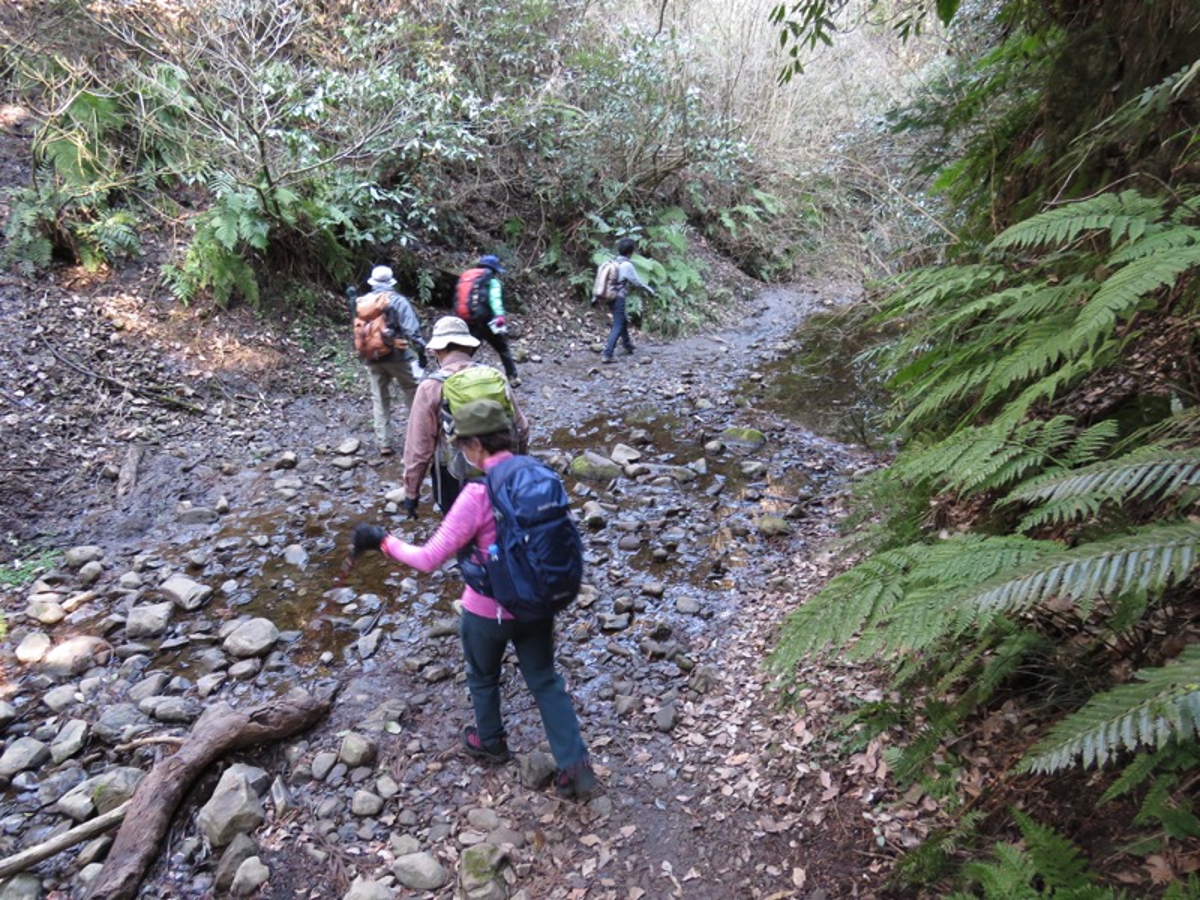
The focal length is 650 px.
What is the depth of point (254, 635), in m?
4.238
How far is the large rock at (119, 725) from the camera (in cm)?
362.3
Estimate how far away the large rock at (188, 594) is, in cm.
467.6
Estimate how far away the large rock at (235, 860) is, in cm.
288.9
